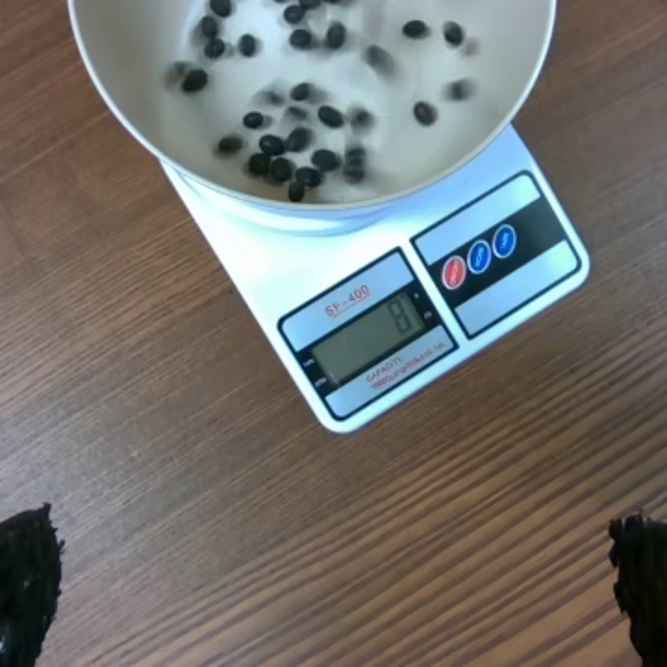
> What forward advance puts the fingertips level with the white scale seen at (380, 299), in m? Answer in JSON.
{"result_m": 0.188}
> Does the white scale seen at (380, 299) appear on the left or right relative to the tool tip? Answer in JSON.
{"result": "right"}
